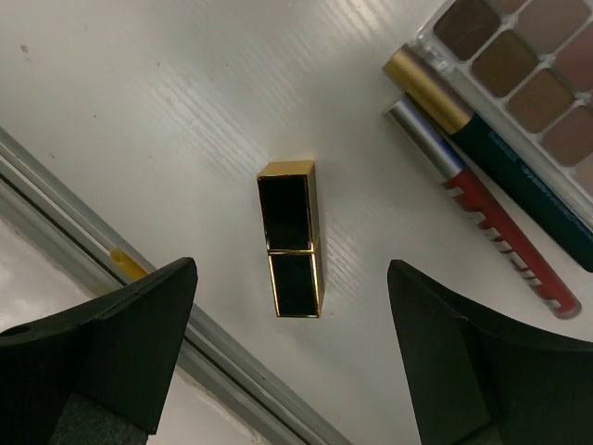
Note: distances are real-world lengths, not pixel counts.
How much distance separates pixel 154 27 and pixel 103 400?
14.7cm

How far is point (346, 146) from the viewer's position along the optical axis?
0.164m

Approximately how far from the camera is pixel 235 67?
158mm

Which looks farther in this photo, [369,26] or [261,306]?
[261,306]

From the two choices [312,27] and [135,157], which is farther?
[135,157]

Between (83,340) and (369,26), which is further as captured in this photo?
(369,26)

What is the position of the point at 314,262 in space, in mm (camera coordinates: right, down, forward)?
(5, 20, 169)

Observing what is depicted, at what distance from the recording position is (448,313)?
0.088 meters

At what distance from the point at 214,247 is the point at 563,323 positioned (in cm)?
18.4

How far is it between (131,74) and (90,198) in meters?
0.074

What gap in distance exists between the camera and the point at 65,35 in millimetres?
165

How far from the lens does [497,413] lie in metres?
0.065

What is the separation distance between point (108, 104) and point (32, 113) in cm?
4.5

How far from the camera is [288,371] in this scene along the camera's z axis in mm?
225

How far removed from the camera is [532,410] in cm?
5.8

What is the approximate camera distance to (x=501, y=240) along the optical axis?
16.1 centimetres

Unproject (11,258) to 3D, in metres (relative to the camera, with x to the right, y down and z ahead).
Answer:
(-0.178, 0.023, 0.218)
